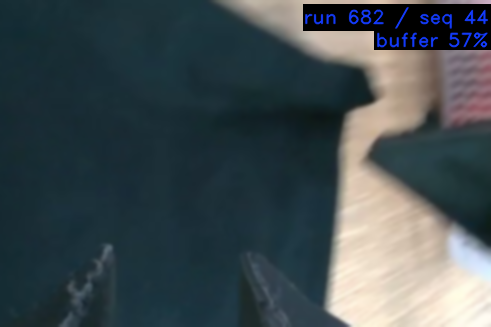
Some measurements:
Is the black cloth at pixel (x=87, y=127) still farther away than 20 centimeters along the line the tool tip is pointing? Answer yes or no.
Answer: no
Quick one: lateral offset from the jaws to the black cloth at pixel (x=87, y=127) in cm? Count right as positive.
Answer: -4.3
